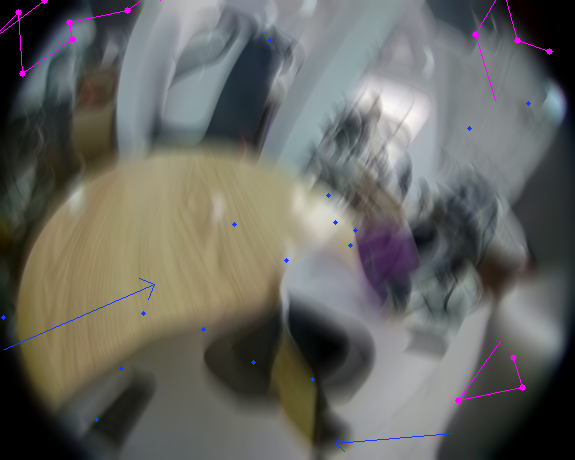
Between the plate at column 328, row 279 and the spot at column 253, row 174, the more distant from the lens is the spot at column 253, row 174.
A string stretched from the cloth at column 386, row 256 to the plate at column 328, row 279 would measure 0.073m.
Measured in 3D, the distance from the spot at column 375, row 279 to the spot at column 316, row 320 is 0.107m.
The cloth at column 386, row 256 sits 0.128m from the camera.
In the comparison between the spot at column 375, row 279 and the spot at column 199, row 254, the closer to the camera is the spot at column 199, row 254.
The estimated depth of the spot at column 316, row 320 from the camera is 0.073m.
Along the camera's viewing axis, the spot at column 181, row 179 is 0.152m out.
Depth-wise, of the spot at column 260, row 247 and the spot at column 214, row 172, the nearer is the spot at column 260, row 247.
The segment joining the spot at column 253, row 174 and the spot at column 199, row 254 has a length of 0.198m.
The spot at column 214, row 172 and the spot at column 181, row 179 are 0.056m apart.
